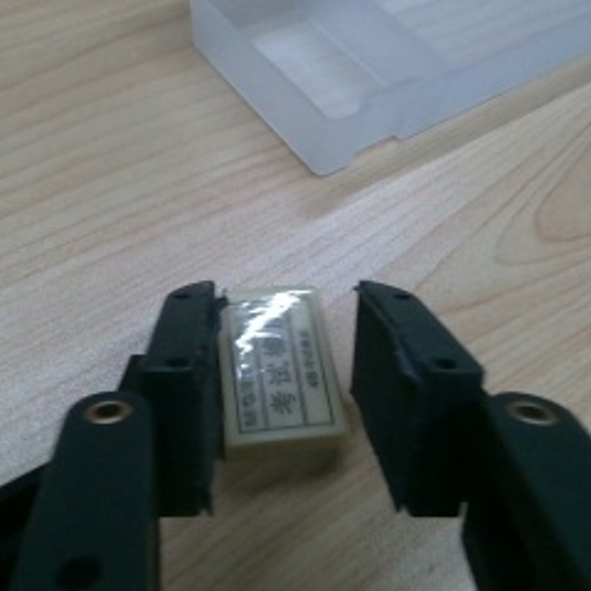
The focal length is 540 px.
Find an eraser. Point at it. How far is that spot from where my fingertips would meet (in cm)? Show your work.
Where the fingertips would meet: at (279, 331), depth: about 11.4 cm
Eraser: at (281, 400), depth: about 10.0 cm
Ahead = object depth - fingertip depth = 10.0 - 11.4 = -1.4 cm
Right of the fingertips: about -0.1 cm
Down from the fingertips: about 1.2 cm
Distance = sqrt(ahead^2 + right^2 + down^2) = sqrt((-1.4)^2 + (-0.1)^2 + 1.2^2) = 1.8 cm
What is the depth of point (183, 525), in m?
0.10
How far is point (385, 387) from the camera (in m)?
0.08
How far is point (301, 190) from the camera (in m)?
0.14
